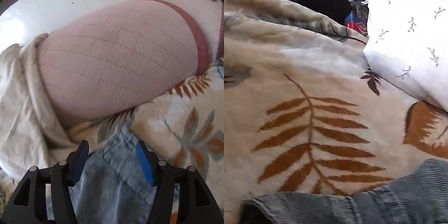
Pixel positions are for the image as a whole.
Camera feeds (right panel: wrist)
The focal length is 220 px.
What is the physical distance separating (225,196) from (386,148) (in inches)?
5.64

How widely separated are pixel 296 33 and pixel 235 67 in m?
0.10

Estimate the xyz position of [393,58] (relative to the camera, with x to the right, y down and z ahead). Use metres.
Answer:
(0.078, -0.075, 0.284)

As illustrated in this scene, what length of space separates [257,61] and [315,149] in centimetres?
12.7

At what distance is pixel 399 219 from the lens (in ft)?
0.45

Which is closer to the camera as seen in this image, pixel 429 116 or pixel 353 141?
pixel 353 141

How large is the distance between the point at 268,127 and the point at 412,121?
0.17 metres

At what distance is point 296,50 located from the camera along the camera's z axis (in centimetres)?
26.4

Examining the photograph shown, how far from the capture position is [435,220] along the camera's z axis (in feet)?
0.48

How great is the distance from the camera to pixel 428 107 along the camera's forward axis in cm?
29.6

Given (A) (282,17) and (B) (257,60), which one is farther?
(A) (282,17)

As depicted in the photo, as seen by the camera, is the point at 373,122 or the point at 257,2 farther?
the point at 257,2

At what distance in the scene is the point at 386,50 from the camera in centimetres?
28.4

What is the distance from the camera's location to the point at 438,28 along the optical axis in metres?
0.27

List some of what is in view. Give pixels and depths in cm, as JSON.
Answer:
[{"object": "leaf-patterned blanket", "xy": [308, 82], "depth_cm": 23.1}]

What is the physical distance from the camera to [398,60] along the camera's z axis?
283 mm

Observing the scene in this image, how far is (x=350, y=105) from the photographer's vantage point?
0.744ft

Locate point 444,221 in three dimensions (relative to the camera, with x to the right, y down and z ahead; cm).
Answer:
(9.6, 8.4, 15.0)
